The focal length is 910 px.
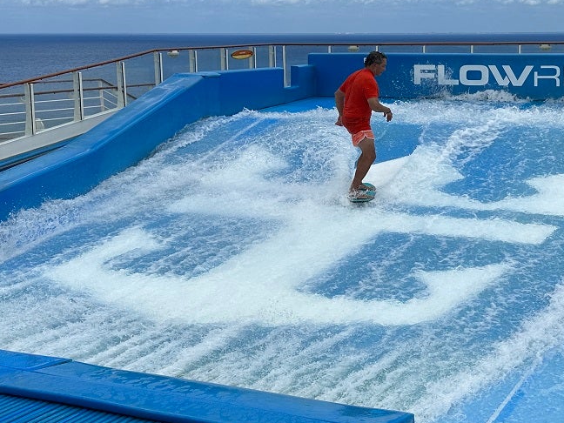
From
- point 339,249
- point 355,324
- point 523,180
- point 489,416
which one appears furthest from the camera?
point 523,180

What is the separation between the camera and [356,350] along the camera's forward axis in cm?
655

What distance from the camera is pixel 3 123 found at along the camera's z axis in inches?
638

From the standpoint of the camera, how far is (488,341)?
648 centimetres

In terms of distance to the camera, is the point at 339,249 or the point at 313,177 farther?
the point at 313,177

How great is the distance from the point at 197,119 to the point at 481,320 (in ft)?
29.6

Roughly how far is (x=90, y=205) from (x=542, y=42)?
29.4ft

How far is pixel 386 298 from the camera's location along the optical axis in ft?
24.8

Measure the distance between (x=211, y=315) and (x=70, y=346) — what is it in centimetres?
111

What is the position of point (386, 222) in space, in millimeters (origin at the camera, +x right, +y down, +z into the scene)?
(1121, 117, 9707)

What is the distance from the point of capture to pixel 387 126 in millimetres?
13572

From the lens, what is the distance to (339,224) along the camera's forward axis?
9.73 meters

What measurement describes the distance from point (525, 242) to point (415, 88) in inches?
327

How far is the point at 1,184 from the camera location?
1101cm

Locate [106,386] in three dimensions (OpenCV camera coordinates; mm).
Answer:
(-1025, 1039, 5645)

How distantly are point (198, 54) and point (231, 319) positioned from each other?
10079mm

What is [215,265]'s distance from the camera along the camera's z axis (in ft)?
28.7

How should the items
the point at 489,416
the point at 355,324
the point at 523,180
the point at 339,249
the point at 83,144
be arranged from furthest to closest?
the point at 83,144, the point at 523,180, the point at 339,249, the point at 355,324, the point at 489,416

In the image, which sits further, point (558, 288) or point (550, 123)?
point (550, 123)

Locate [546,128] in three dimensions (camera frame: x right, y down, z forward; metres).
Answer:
(3.86, -1.21, 12.90)

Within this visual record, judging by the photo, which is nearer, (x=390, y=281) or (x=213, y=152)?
(x=390, y=281)

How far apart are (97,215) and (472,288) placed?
5022 millimetres

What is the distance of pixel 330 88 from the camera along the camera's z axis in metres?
17.4
